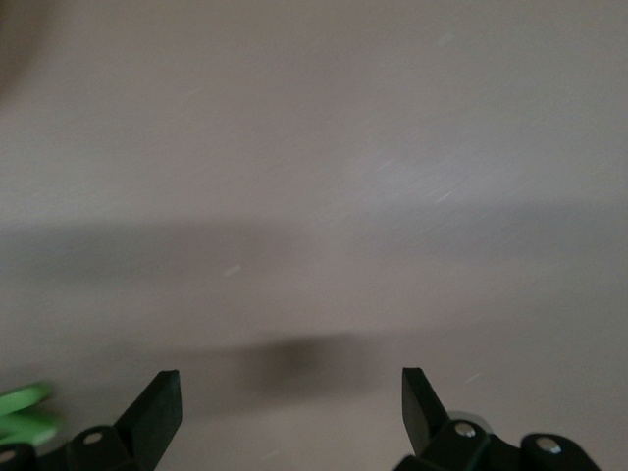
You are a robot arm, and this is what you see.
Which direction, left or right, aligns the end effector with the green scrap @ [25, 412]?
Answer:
left
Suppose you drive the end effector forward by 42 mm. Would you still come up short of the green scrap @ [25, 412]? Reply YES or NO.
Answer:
NO
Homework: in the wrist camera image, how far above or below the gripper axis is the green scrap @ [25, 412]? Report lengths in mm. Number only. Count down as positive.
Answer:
34
